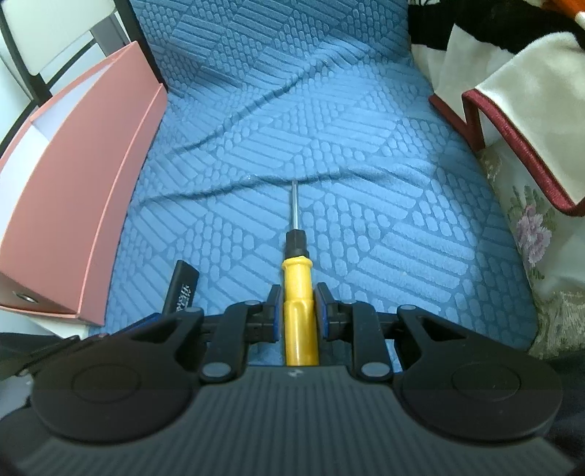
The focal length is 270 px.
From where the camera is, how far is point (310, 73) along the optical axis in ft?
1.037

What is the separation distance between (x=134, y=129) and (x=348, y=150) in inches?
9.43

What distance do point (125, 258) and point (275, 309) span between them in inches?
7.72

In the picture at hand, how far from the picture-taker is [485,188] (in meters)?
0.199

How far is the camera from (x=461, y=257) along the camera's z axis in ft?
0.580

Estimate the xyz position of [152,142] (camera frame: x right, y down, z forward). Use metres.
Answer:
(-0.179, -0.115, 0.308)

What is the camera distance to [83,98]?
185mm

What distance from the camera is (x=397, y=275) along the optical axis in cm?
18.2

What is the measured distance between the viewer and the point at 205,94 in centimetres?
35.1

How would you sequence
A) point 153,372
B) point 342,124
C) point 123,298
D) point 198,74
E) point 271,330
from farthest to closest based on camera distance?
1. point 198,74
2. point 342,124
3. point 123,298
4. point 271,330
5. point 153,372

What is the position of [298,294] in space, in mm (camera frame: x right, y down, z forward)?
(3, 32, 144)

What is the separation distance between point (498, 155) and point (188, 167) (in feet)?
1.000

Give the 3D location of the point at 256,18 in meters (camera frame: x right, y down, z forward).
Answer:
(-0.048, -0.275, 0.277)

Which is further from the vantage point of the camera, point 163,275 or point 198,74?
point 198,74

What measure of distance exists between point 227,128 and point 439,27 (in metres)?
0.270

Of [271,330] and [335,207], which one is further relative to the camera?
[335,207]

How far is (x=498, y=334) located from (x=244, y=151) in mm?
281

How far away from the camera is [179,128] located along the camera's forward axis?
32.2 cm

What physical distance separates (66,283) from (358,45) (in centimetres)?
42.0

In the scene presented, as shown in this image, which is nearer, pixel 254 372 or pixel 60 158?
pixel 254 372

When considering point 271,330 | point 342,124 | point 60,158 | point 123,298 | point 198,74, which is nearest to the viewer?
point 271,330

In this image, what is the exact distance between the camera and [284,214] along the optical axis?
22.8 cm

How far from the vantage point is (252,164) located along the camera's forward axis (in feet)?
0.888
